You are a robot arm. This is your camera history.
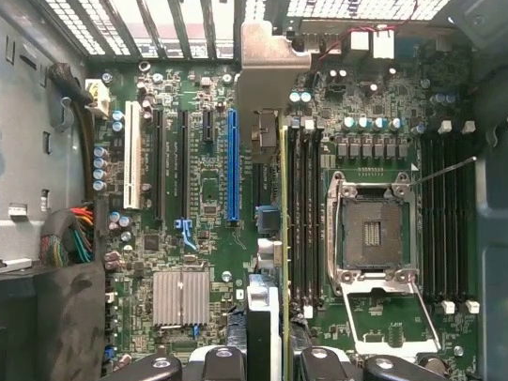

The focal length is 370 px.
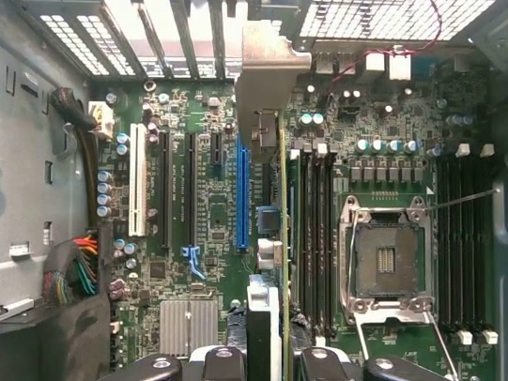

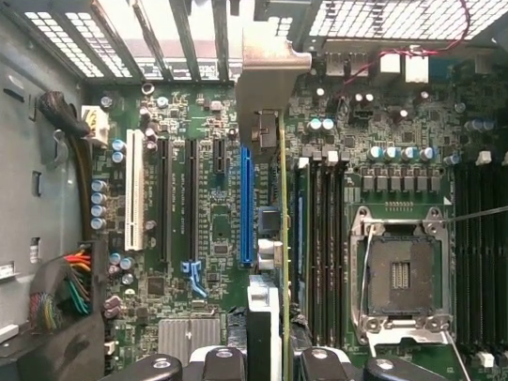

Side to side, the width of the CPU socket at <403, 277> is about 0.078 m.
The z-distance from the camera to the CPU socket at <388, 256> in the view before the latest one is 0.298 m.
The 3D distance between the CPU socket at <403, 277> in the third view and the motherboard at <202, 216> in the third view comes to 0.158 m.
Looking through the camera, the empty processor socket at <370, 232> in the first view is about 0.308 m away.
